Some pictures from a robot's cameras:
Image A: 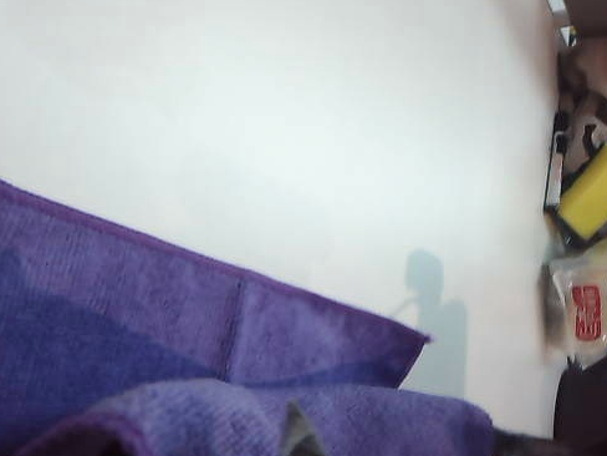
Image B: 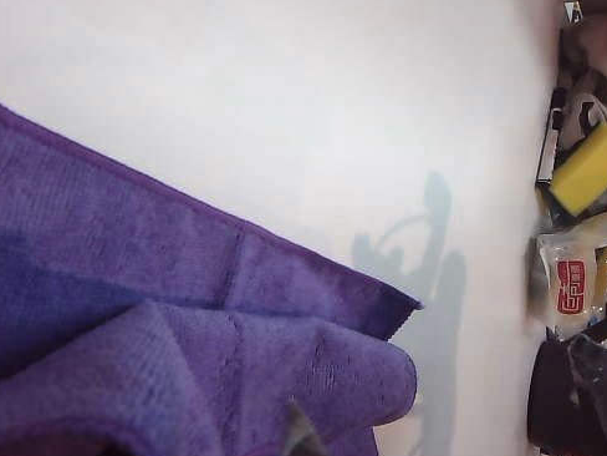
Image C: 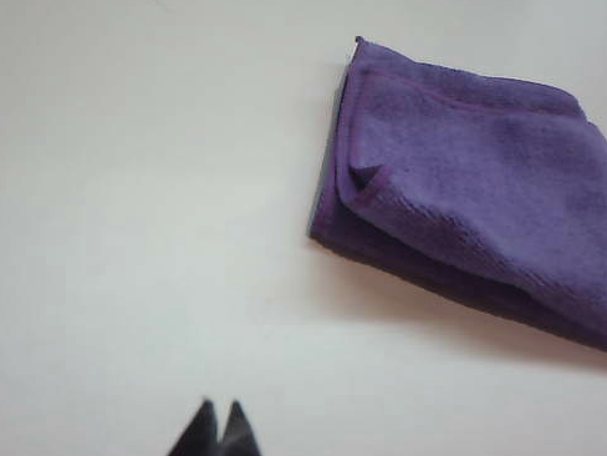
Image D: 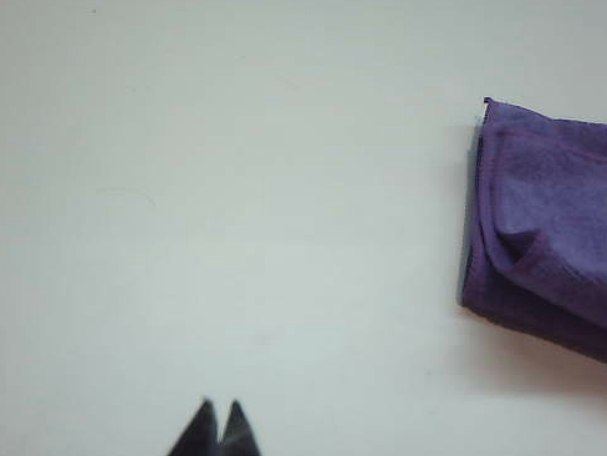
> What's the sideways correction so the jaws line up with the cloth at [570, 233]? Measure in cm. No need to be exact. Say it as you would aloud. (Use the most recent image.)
Right: fourteen centimetres.
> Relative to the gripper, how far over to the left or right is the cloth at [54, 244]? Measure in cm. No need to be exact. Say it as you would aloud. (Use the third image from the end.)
Left: six centimetres.
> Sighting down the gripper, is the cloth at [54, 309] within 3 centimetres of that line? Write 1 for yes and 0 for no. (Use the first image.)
0
